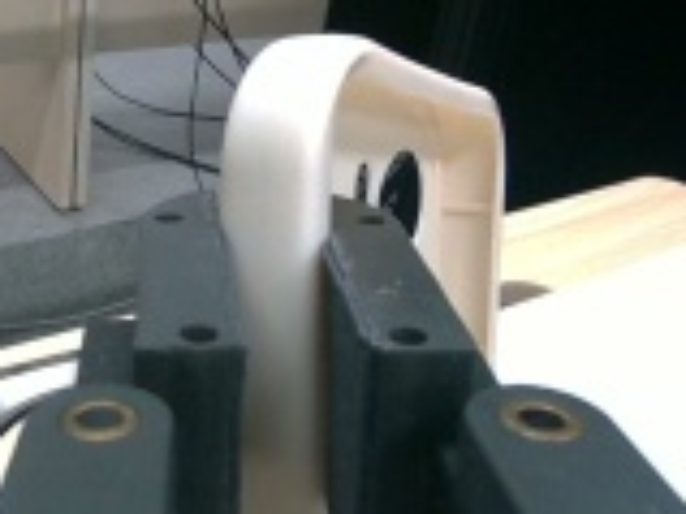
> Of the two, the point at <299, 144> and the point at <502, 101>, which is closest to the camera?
point at <299, 144>
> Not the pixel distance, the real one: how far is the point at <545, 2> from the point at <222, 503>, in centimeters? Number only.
147
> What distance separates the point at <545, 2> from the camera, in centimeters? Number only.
146
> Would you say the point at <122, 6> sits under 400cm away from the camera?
yes
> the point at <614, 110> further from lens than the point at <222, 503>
yes
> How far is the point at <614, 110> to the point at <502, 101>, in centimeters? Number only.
19
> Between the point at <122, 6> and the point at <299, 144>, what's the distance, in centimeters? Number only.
166
